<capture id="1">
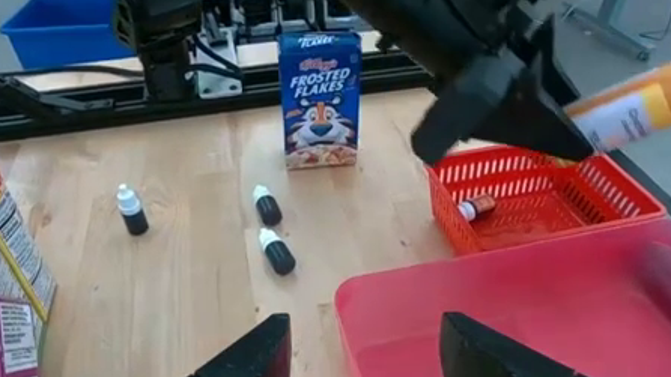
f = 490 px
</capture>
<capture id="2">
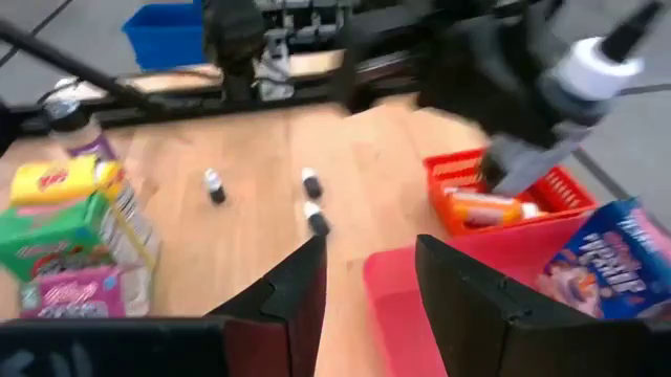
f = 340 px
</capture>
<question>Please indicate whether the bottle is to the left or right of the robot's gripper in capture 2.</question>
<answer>left</answer>
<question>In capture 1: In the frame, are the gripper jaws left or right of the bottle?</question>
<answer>left</answer>
